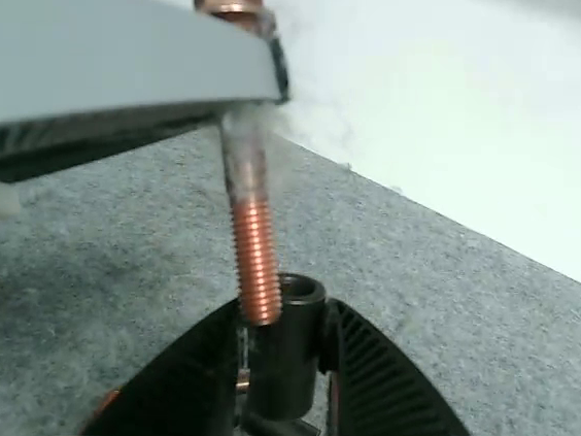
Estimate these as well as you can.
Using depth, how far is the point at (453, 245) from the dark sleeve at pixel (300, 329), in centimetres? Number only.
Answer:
34.2
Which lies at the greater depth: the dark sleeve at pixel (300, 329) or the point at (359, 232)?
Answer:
point at (359, 232)
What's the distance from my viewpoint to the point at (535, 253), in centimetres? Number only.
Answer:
43.8
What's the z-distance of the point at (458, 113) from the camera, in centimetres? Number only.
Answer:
43.8
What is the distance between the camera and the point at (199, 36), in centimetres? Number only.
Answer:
8.2
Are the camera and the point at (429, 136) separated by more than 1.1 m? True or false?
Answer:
false
